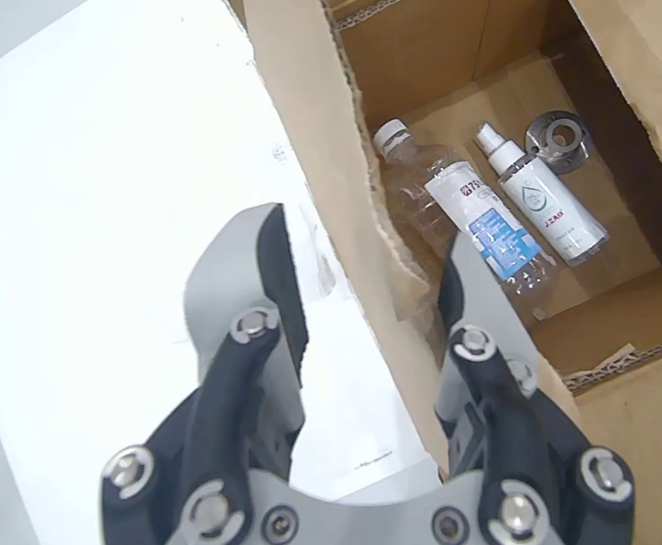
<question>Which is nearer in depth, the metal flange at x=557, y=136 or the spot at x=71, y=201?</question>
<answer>metal flange at x=557, y=136</answer>
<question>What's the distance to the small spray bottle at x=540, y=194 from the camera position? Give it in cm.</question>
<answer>29.3</answer>
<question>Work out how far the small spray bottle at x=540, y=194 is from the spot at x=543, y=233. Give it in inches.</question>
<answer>1.3</answer>
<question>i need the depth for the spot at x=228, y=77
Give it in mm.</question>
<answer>404</answer>
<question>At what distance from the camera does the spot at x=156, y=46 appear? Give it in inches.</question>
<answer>16.6</answer>
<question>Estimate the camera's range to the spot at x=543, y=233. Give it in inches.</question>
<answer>11.9</answer>
